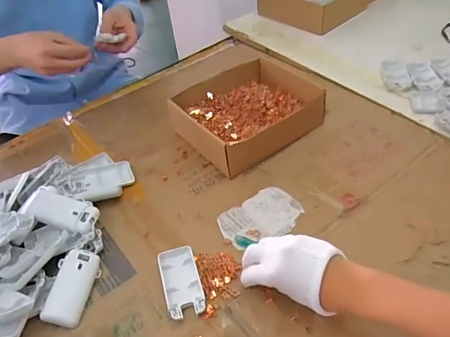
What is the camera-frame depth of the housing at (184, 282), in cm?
51.5
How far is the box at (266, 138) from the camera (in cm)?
72.3
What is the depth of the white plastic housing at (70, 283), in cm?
51.4
